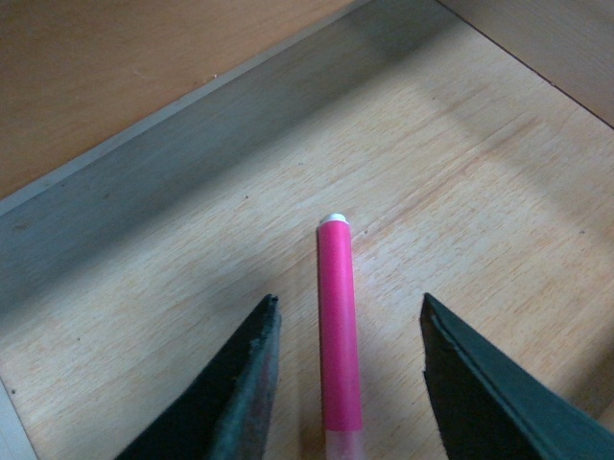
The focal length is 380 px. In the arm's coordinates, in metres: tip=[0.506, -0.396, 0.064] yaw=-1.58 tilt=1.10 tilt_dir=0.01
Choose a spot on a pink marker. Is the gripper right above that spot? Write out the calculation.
Pink marker: at (338, 311)
Going straight down, the gripper lands at: (333, 373)
Error right in the picture ≈ 0.003 m
Error up in the picture ≈ 0.027 m
Picture right, in the arm's axes = (cos(yaw), sin(yaw)) = (cos(-1.58), sin(-1.58)) = (-0.009, -1.000)
Picture up, in the arm's axes = (-sin(yaw), cos(yaw)) = (1.000, -0.009)
Move = error right × picture right + error up × picture up = 0.003 × (-0.009, -1.000) + 0.027 × (1.000, -0.009) = (0.027, -0.003) m
Goal = tip + move = (0.506, -0.396) + (0.027, -0.003) = (0.533, -0.399) m
Distance to move = √(0.027² + (-0.003)²) = 0.027 m
Lined up (within 0.02 m)? 0.027 ≥ 0.02, so no
